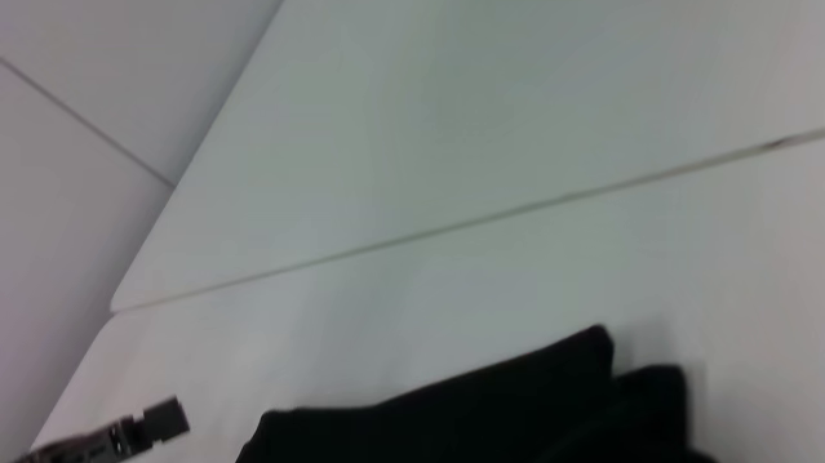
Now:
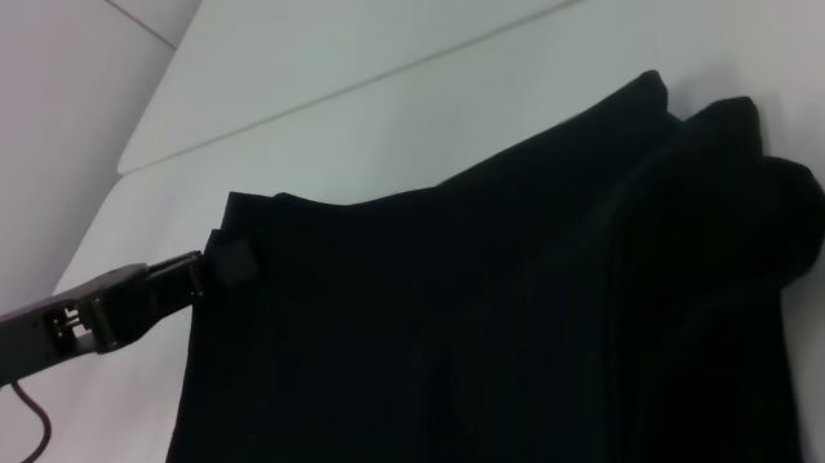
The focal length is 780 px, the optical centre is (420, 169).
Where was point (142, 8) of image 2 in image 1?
[145, 148]
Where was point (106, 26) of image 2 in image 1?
[110, 166]
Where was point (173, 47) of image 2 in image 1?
[172, 185]
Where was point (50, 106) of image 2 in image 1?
[49, 242]
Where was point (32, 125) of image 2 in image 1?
[30, 261]
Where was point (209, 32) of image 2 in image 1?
[207, 179]
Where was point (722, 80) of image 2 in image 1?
[660, 335]
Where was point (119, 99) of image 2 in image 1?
[115, 236]
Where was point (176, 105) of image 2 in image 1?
[170, 249]
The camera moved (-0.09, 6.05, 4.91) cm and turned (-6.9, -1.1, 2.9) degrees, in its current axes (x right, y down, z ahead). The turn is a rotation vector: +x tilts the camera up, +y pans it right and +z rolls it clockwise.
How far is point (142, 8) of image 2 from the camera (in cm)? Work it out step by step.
Match in image 1: (145, 148)
Lens distortion: small
Corrected for the turn = (145, 148) rotated by (6.9, 1.1, -2.9) degrees = (156, 67)
Shift in y = 67 − 8 = 59 px
Pixels from centre = 67 − 169 = -102 px
Depth = (focal length × move down − pixels from centre × move ahead) ÷ shift = (780 × 6.05 − (-102) × 4.91) ÷ 59 = (4719 − (-500.82)) ÷ 59 = 5219.82 ÷ 59 = 88.5 cm
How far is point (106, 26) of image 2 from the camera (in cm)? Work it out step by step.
Match in image 1: (110, 166)
Lens distortion: small
Corrected for the turn = (110, 166) rotated by (6.9, 1.1, -2.9) degrees = (123, 87)
Shift in y = 87 − 26 = 61 px
Pixels from centre = 87 − 169 = -82 px
Depth = (focal length × move down − pixels from centre × move ahead) ÷ shift = (780 × 6.05 − (-82) × 4.91) ÷ 61 = (4719 − (-402.62)) ÷ 61 = 5121.62 ÷ 61 = 84.0 cm
